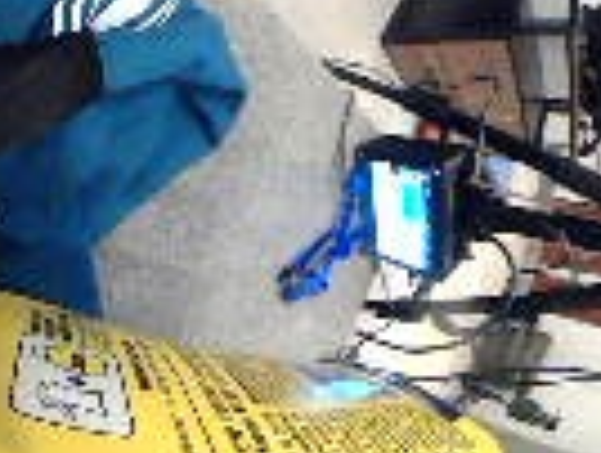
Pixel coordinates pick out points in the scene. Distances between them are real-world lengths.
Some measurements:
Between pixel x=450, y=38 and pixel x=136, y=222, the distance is 1134 mm.
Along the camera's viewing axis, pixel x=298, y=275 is 311 mm out.
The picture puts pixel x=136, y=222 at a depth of 210 mm.
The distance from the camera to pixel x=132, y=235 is 210 mm.
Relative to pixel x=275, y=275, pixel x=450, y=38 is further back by 636 mm.
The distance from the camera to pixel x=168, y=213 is 223 mm.
